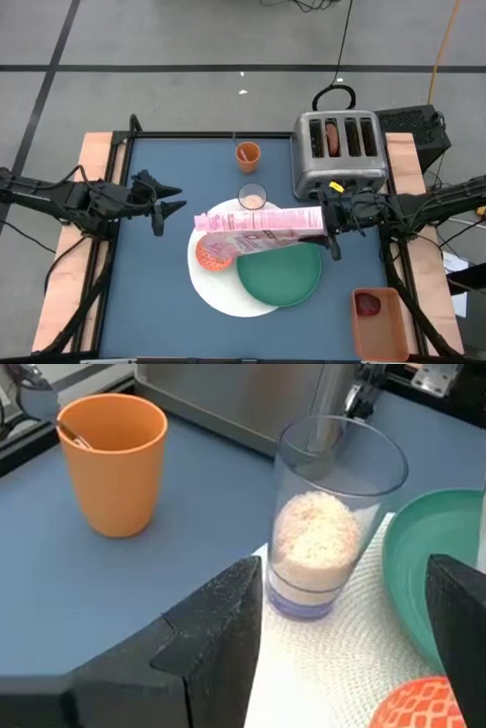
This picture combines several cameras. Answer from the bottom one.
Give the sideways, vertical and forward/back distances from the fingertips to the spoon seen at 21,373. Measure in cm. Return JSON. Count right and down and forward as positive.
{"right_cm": -19.4, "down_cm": -2.6, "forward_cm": 22.4}
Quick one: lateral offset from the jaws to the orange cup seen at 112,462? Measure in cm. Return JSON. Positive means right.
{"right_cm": -14.6}
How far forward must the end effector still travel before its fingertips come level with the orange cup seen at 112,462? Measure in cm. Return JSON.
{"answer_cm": 23.6}
